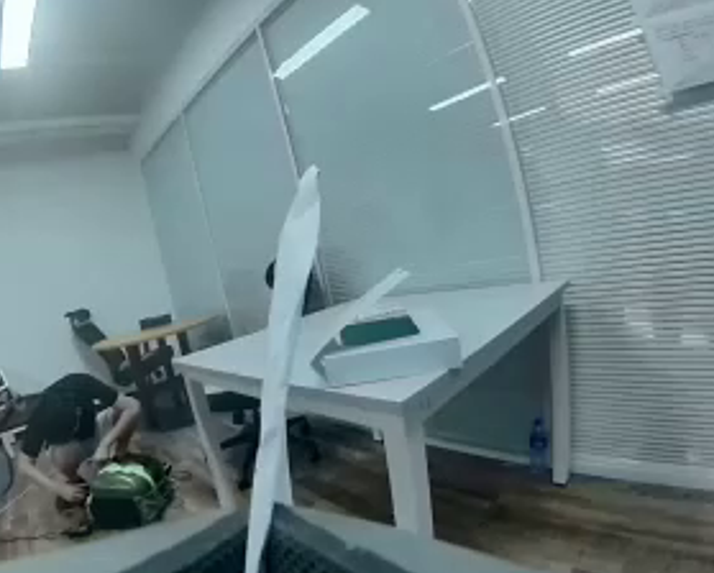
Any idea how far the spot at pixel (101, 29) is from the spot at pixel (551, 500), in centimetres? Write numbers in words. three hundred ninety-seven centimetres
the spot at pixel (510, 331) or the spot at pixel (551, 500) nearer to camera the spot at pixel (510, 331)
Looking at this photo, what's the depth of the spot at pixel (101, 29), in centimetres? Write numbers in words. two hundred twenty-eight centimetres
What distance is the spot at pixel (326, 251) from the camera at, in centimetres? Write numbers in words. two hundred nine centimetres
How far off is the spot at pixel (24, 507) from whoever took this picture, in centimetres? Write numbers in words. one hundred forty-nine centimetres
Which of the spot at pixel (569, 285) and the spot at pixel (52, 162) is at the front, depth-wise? the spot at pixel (569, 285)
